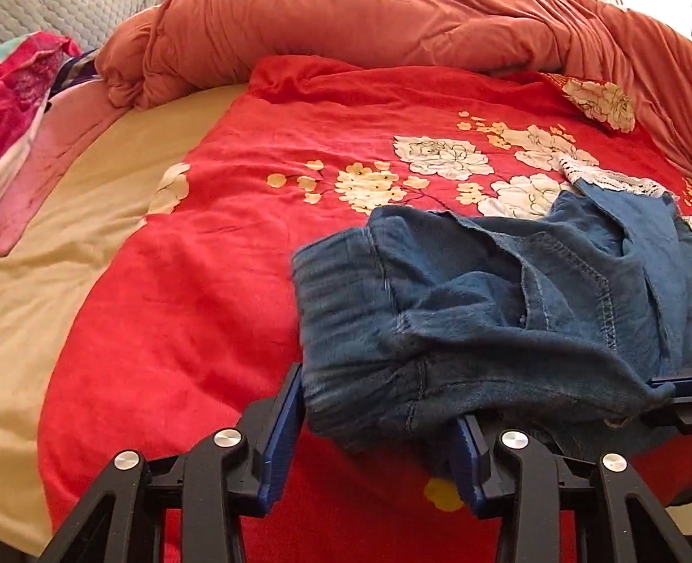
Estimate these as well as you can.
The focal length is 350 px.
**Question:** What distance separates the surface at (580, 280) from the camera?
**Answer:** 0.172 metres.

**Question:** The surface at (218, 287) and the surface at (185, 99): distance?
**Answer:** 0.603 metres.

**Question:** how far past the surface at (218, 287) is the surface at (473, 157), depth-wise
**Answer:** 0.169 metres.

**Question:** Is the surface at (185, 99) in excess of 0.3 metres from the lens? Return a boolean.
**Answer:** True

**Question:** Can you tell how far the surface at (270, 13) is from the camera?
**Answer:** 0.483 metres.

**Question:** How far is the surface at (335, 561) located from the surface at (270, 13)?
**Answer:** 0.716 metres.

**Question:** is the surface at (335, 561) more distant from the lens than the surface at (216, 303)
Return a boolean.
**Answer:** False

